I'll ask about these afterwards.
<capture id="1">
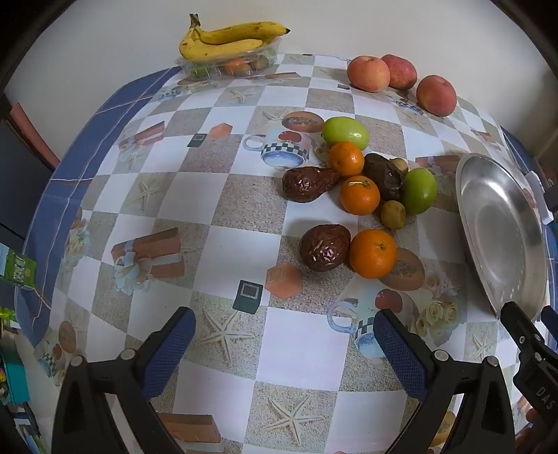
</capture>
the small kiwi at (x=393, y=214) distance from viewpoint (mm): 162
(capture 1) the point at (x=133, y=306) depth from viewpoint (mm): 159
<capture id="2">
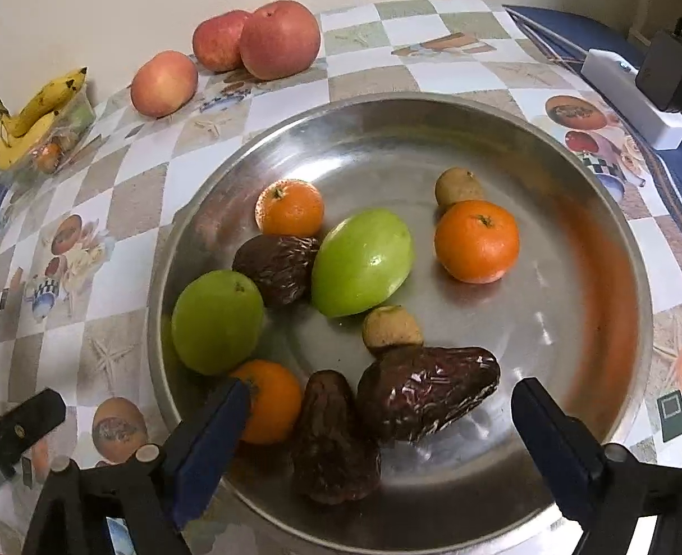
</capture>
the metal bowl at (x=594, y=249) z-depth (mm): 132
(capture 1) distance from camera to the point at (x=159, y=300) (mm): 162
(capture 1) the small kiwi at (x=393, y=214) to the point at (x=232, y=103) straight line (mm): 253
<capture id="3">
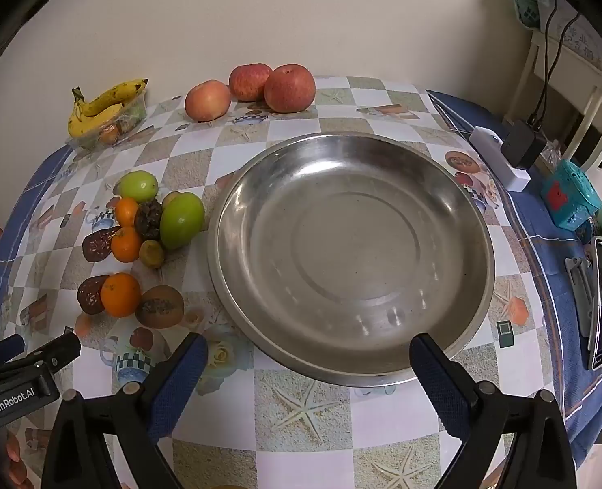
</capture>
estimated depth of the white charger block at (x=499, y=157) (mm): 247
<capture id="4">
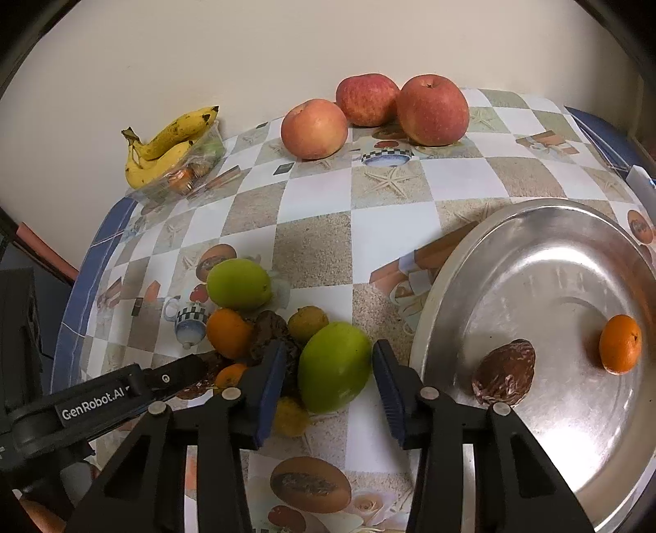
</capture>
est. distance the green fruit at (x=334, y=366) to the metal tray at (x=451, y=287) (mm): 70
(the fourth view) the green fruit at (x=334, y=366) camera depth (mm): 115
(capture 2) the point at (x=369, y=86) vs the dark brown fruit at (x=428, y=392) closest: dark brown fruit at (x=428, y=392)
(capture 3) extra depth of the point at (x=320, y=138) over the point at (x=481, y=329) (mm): 76
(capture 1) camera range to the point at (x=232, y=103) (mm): 248
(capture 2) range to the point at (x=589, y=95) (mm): 189
